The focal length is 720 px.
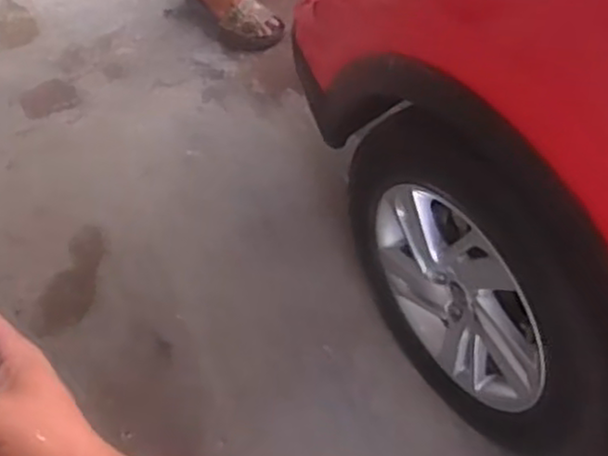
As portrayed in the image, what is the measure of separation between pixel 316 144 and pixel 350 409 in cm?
65.7

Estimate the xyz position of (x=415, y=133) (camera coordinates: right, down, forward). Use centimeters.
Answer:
(18.5, -16.1, 125.0)

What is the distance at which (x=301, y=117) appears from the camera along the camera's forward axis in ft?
6.21

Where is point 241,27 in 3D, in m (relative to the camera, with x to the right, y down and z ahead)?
(-0.172, -0.537, 1.914)

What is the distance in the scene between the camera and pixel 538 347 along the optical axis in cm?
118.8

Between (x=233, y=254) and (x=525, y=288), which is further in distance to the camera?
(x=233, y=254)

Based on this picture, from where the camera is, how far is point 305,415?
1578mm

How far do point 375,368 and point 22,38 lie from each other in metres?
1.24

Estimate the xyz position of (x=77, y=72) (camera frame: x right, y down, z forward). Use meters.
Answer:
(-0.590, -0.401, 1.804)

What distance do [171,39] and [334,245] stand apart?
2.371ft

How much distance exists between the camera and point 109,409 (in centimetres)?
152.2

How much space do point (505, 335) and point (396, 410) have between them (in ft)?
1.48

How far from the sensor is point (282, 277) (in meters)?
1.66

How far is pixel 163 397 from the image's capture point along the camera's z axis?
5.012 ft

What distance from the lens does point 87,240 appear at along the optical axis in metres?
1.59

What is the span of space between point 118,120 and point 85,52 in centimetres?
26.5

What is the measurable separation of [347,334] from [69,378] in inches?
24.67

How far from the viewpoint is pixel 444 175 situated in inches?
47.63

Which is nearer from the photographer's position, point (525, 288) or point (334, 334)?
point (525, 288)

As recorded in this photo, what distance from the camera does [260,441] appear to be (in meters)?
1.54
